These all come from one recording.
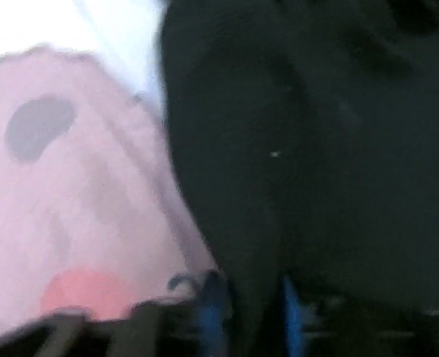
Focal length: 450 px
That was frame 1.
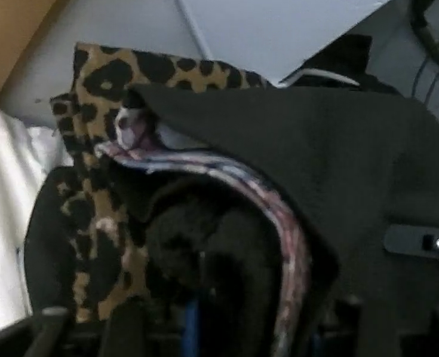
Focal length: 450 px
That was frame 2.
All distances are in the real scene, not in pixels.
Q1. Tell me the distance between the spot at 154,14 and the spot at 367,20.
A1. Around 15.5 in.

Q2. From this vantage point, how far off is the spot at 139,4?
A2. Around 9.8 in.

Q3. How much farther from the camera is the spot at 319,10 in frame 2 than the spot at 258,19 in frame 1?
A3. 4.5 in.

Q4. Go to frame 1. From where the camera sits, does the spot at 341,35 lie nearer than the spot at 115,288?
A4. No.

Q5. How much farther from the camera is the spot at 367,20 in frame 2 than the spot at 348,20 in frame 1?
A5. 13.2 in.

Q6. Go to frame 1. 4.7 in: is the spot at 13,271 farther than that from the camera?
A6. Yes.

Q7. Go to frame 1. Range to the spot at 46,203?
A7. Around 6.8 in.

